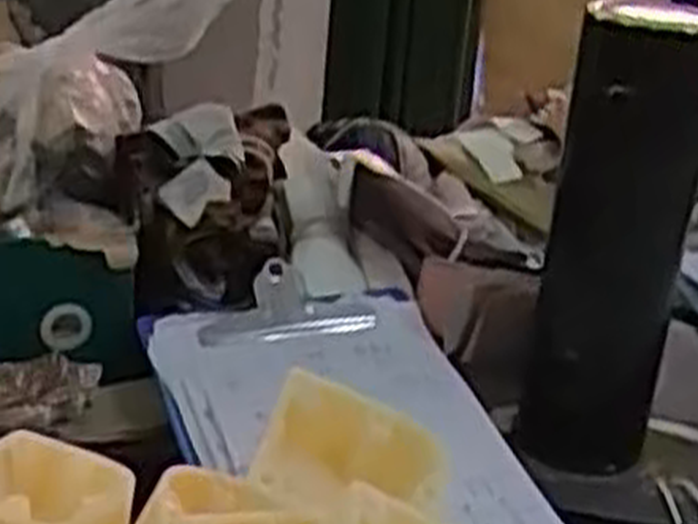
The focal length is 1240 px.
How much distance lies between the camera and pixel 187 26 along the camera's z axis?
2.458 ft

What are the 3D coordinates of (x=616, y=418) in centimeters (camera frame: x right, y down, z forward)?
(13.5, 8.0, 64.2)

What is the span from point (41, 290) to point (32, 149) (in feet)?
0.296

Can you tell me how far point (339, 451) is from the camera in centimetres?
37.8

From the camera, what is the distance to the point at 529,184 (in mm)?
815

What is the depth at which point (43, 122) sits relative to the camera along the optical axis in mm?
680

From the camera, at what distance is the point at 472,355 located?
0.662 m

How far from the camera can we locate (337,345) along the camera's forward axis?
63.7 centimetres

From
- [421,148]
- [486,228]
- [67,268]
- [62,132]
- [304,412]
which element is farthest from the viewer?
[421,148]

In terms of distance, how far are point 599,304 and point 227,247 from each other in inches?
7.63

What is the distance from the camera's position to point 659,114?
60.5 centimetres

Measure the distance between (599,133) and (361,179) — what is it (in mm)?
142

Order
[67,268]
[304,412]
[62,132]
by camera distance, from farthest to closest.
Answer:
[62,132], [67,268], [304,412]

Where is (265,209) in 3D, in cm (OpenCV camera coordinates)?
(-4.6, -2.8, 67.0)

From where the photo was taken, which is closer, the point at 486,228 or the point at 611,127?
the point at 611,127

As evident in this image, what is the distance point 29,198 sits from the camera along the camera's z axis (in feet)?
2.121

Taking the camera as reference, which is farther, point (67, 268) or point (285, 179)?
point (285, 179)

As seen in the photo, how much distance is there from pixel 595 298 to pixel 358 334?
12.1cm

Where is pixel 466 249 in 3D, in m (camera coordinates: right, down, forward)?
(0.067, -0.007, 0.719)

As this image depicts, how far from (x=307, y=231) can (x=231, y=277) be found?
55 mm

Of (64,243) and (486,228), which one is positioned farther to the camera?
(486,228)

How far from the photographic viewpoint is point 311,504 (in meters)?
0.342

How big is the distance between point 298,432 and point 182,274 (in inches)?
11.29
